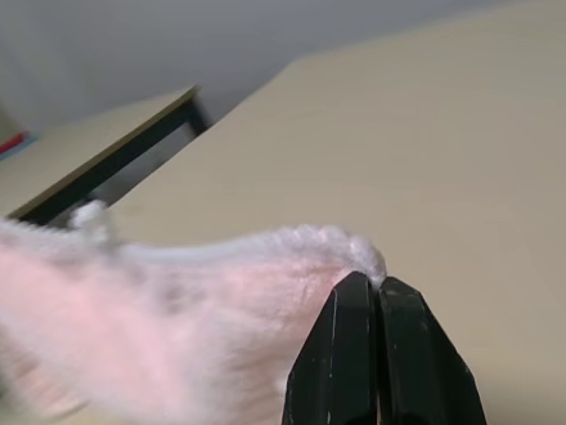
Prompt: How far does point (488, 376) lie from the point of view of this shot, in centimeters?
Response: Looks like 26.5 cm.

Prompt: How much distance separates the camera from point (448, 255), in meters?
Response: It's roughly 0.365 m from the lens.

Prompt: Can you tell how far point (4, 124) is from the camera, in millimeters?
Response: That's 2388 mm.

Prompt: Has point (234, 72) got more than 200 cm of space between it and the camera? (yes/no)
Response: no

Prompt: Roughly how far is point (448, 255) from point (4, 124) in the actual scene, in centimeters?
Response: Somewhere around 248.1 cm.

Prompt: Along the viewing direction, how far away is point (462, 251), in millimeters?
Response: Maybe 361 mm.

